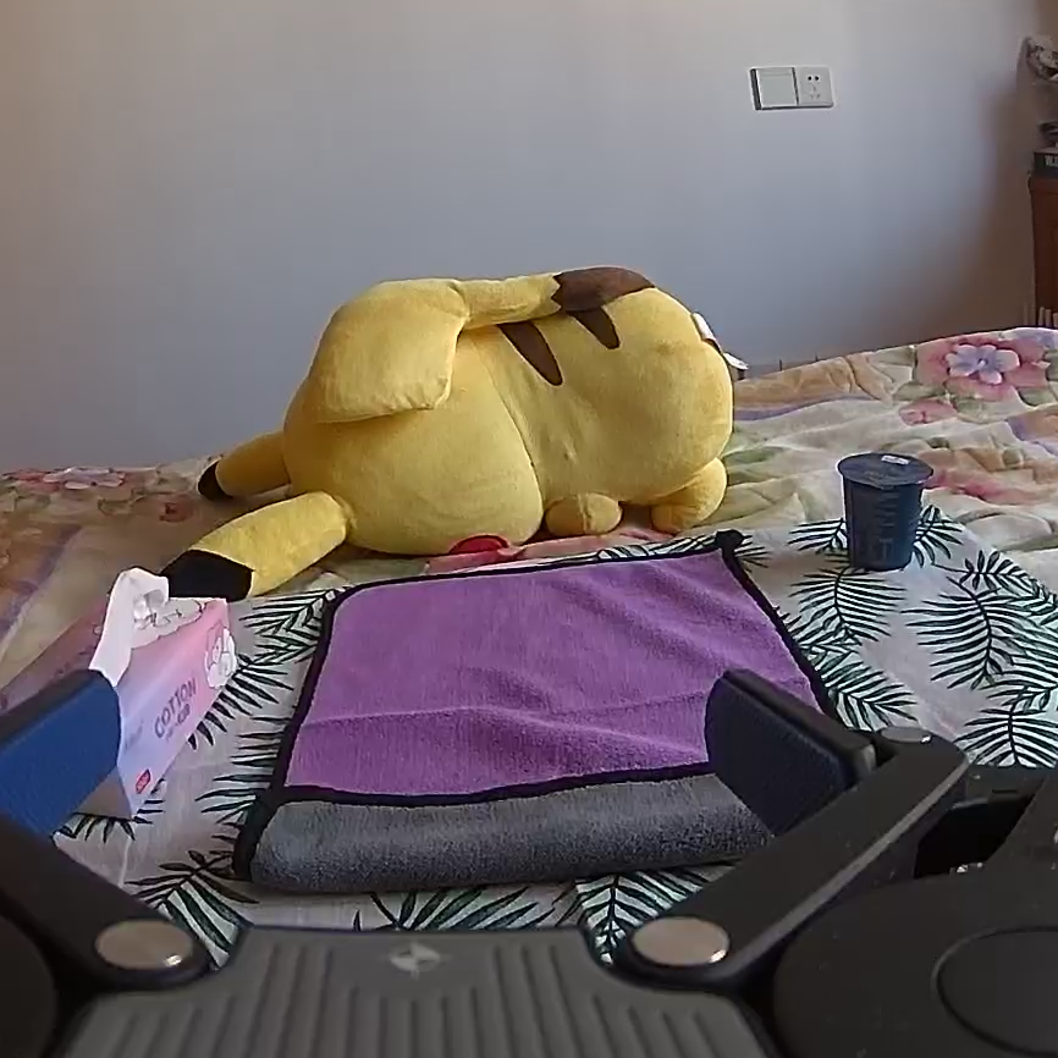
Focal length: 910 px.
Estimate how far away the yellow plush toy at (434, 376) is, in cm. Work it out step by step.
True span ≈ 22.0 cm
Endpoints: (420, 281), (459, 541)
Apparent span = sqrt((459 - 420)^2 + (541 - 281)^2) = 263 px
Distance from the camera = focal length * true span / apparent span = 910 * 22.0 / 263 = 76.1 cm
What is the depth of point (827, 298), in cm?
174.5
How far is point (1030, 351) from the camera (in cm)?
96.7
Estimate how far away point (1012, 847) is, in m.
0.067
